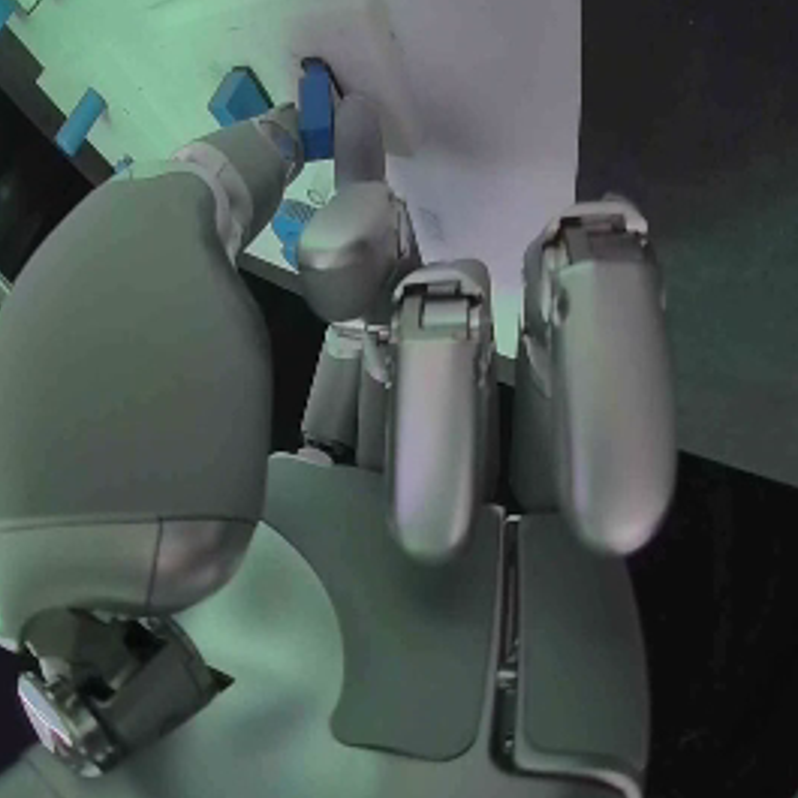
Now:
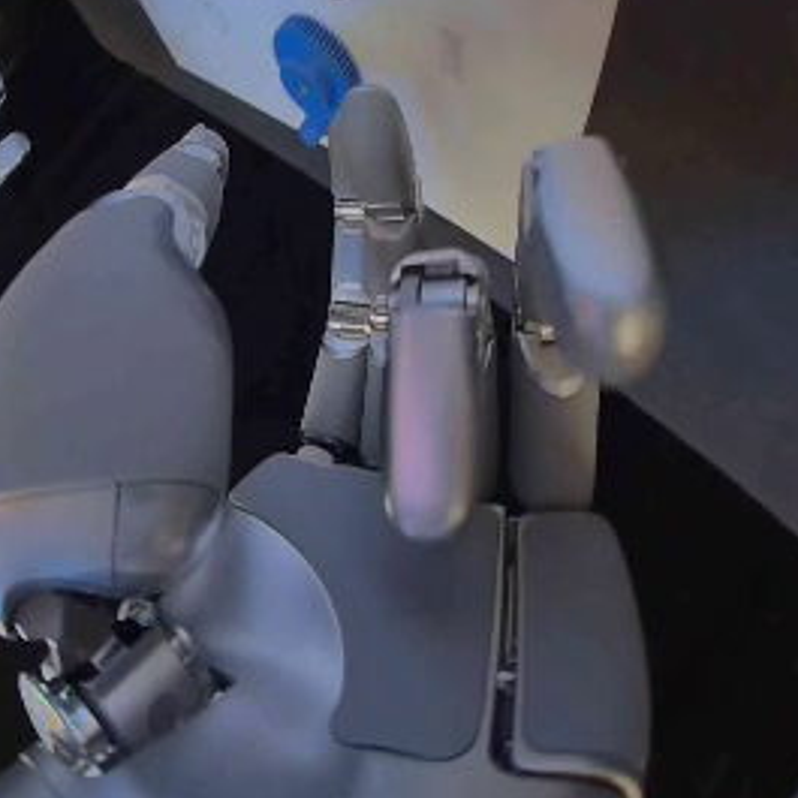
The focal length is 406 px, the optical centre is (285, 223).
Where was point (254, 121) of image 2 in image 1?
[270, 276]
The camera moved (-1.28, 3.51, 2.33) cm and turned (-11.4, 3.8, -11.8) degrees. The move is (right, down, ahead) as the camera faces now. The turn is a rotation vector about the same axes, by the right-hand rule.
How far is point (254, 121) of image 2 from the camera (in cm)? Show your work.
Match in image 1: (270, 276)
Lens distortion: too large to triangulate
Depth ≈ 40.4 cm
